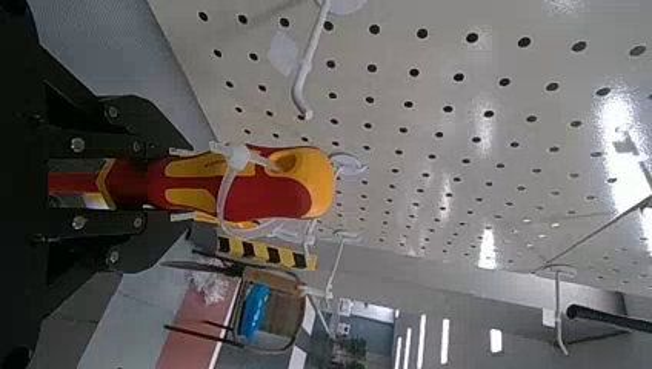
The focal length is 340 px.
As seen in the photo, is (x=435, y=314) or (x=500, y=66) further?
(x=435, y=314)

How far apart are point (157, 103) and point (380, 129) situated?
252 mm

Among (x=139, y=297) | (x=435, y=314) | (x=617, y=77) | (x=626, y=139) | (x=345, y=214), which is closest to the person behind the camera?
(x=617, y=77)

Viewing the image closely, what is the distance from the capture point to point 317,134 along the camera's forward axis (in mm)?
302

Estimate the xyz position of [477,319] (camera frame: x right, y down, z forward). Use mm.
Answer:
(1109, 973, 2463)

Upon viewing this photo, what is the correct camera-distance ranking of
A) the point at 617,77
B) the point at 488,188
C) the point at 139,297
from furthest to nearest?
the point at 139,297 > the point at 488,188 > the point at 617,77

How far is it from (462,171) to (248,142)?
0.678 ft

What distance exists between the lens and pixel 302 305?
2433 mm

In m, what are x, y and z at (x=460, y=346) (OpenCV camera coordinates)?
(1.358, 1.628, 3.399)

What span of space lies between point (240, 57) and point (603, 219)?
360mm

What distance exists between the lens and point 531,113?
23.1cm

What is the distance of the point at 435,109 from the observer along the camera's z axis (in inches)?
9.72

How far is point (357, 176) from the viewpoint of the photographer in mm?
345

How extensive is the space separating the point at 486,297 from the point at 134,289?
198.1 centimetres

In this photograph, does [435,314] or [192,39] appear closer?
[192,39]

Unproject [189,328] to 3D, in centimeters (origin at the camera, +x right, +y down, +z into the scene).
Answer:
(-94.5, 95.9, 226.9)

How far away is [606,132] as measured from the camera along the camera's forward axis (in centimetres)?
23.1

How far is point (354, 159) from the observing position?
31.8 cm

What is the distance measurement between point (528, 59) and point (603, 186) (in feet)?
0.52

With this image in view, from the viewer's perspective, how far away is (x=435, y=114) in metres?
0.25

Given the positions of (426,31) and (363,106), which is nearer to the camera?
(426,31)

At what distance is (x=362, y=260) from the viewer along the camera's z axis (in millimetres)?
2195

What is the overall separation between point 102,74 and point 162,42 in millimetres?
106
